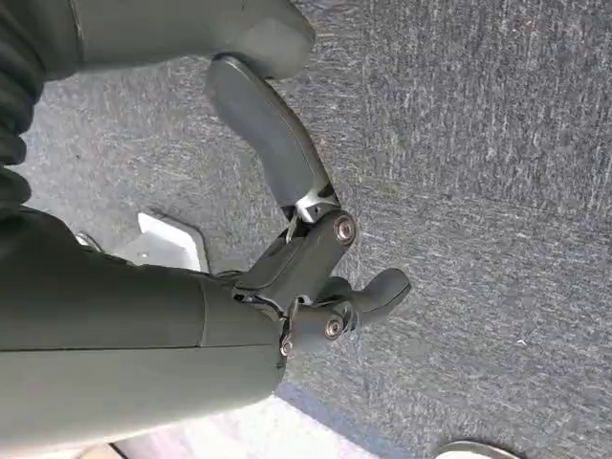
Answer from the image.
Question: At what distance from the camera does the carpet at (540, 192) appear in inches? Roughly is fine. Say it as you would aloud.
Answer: twenty-two inches

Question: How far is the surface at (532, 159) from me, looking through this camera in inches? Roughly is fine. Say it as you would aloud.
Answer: twenty-two inches

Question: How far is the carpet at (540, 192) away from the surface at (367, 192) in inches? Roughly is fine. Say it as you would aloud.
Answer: eleven inches

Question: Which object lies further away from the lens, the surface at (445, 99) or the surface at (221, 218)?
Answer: the surface at (221, 218)

